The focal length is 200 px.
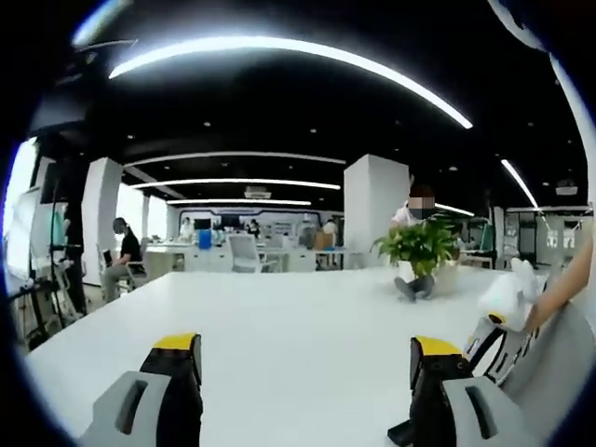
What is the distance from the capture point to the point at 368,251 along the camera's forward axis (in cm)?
318.0

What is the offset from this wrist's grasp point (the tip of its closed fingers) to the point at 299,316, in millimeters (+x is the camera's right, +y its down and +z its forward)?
(-24, 167, 416)

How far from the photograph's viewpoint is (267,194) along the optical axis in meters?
5.197

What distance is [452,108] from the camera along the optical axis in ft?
4.266

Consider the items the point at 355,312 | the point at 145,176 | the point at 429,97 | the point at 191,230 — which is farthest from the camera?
the point at 191,230

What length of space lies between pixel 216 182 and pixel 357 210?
3.854m

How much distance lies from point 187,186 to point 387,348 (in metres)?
6.014

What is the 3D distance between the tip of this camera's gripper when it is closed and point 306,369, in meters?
0.242

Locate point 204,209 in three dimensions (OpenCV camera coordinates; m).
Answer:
(-3.109, -0.946, 5.231)

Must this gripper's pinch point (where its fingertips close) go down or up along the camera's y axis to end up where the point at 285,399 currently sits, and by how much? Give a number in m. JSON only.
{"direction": "down", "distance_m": 0.175}

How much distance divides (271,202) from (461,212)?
226.30 inches

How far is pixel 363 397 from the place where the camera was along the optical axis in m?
0.212

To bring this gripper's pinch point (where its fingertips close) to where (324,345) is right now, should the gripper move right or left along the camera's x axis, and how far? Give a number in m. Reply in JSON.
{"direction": "right", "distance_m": 0.036}

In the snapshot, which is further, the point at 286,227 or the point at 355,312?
the point at 286,227

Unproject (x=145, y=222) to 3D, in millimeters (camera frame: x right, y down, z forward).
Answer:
(-4962, -571, 4450)

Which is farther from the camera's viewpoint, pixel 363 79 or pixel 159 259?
pixel 159 259

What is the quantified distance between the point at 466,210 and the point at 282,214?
5721mm

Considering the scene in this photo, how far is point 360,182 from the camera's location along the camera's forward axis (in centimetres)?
343.0

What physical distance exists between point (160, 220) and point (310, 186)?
4709mm

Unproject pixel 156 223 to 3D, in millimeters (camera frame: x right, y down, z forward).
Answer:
(-4650, -517, 4698)

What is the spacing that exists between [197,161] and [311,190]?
313.7 centimetres

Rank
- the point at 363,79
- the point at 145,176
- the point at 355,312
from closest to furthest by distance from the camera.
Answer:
1. the point at 355,312
2. the point at 363,79
3. the point at 145,176

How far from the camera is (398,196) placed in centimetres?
326.7

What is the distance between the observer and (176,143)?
255.1 centimetres

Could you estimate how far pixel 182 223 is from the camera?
503.9 centimetres

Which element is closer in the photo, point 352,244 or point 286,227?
point 352,244

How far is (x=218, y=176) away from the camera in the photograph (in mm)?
4516
